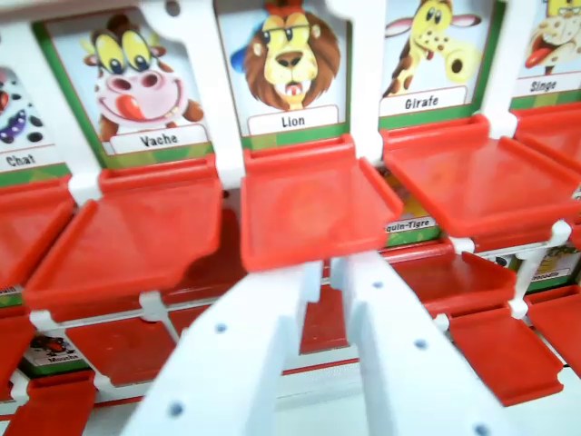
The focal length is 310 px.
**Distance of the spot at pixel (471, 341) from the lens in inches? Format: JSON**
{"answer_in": 4.5}

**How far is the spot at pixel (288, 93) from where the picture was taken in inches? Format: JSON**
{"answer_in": 2.8}

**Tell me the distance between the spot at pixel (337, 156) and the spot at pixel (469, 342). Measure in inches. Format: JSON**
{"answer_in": 3.6}

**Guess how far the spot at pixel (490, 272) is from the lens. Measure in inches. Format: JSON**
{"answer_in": 3.2}

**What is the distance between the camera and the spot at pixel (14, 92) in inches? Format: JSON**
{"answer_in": 2.5}

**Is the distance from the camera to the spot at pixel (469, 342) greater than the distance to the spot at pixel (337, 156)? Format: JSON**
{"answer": true}

